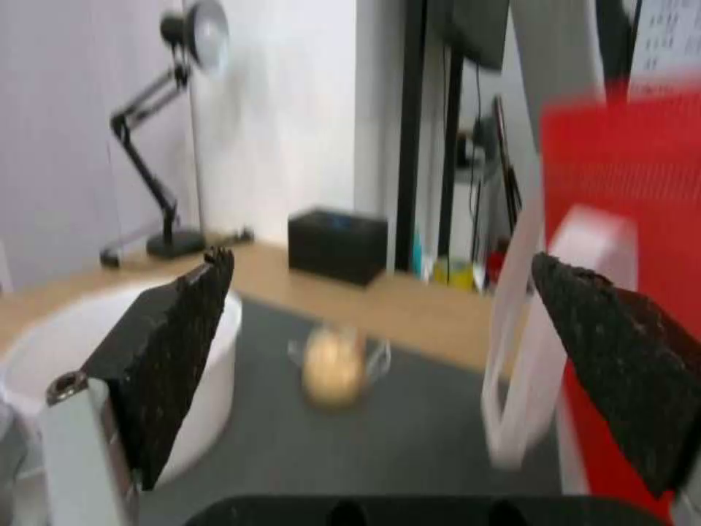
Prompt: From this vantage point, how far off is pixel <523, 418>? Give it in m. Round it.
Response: ~0.19 metres.

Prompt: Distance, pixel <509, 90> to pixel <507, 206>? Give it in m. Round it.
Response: ~0.63 metres.

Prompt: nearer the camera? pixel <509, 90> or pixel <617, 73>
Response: Pixel <617, 73>.

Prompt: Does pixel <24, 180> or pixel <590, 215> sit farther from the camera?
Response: Pixel <24, 180>.

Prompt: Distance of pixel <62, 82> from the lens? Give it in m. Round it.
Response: ~0.99 metres.

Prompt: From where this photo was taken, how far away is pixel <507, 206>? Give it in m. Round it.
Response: ~2.62 metres.

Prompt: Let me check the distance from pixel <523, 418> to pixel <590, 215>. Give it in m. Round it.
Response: ~0.09 metres.

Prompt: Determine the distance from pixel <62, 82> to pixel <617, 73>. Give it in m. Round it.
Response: ~2.04 metres.

